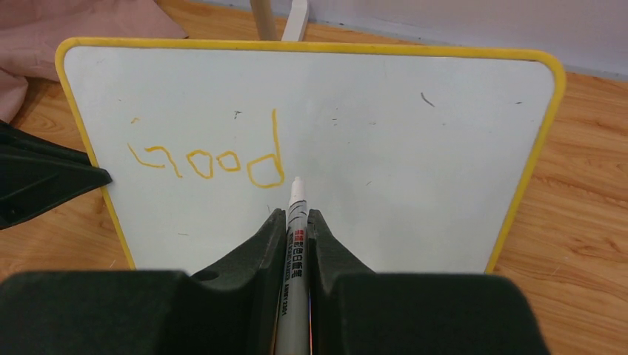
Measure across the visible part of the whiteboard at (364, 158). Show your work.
Physical span: about 34.9 cm
Opposite edges: (89, 154), (533, 161)
Span in the image = sqrt((533 - 89)^2 + (161 - 154)^2) = 444 px
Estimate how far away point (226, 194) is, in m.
0.272
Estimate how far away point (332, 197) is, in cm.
25.8
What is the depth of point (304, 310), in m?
0.093
